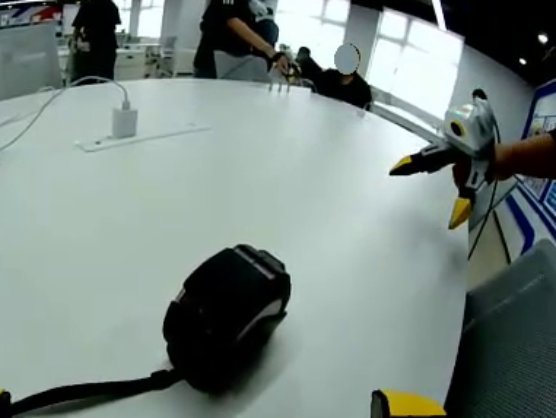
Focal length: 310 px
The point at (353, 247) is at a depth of 403 millimetres.
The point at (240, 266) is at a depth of 170 millimetres.
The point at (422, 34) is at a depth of 4130 millimetres.
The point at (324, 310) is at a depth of 287 millimetres.
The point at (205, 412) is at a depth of 165 millimetres.
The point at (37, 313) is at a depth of 177 millimetres.
